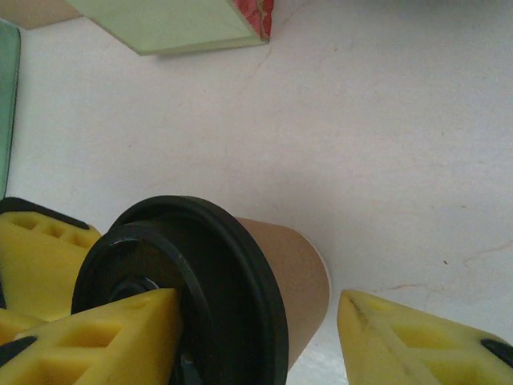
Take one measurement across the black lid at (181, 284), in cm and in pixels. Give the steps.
True size ~ 6.8 cm
Edges: (107, 233), (287, 357)
Size in the image = sqrt((287 - 107)**2 + (357 - 233)**2) = 219 px
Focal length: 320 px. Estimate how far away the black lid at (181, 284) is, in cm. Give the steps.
Distance from the camera = focal length * true size / size in the image = 320 * 6.8 / 219 = 9.9 cm
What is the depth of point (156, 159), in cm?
24.9
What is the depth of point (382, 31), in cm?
16.3
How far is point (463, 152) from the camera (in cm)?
14.1
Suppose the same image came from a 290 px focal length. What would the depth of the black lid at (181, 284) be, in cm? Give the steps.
Distance from the camera = focal length * true size / size in the image = 290 * 6.8 / 219 = 9.0 cm
